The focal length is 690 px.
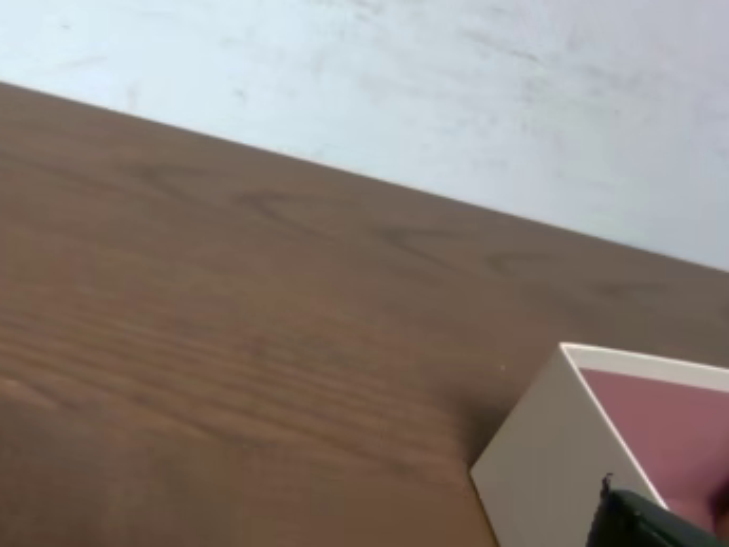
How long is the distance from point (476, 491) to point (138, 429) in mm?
172

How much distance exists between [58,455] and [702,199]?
62.9 centimetres

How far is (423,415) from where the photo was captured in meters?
0.391

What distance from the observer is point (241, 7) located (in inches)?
21.23

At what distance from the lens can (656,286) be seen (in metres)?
0.659

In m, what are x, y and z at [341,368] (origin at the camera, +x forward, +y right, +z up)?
(0.398, -0.015, -0.055)

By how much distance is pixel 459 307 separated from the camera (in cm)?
50.4

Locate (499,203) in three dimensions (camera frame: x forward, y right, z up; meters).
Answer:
(0.674, 0.122, 0.065)

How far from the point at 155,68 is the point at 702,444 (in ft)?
1.525

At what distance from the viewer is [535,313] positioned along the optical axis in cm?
53.5

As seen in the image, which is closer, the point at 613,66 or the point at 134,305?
the point at 134,305

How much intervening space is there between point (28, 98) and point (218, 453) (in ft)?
1.259

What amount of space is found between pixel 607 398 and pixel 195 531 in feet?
0.663

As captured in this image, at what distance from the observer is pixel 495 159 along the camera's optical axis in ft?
2.124

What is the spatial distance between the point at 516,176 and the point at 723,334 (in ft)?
0.703

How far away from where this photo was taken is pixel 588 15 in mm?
586

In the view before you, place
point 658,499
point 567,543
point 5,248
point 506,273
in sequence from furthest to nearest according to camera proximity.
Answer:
point 506,273, point 5,248, point 567,543, point 658,499

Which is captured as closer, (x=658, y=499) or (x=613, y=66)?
(x=658, y=499)

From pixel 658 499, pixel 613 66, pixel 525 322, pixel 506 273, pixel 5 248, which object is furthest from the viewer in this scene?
pixel 613 66

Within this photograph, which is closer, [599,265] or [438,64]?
[438,64]

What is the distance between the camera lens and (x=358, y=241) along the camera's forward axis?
0.531 meters

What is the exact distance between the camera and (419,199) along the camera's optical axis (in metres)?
0.635

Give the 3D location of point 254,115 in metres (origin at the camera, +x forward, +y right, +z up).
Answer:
(0.591, -0.096, 0.137)
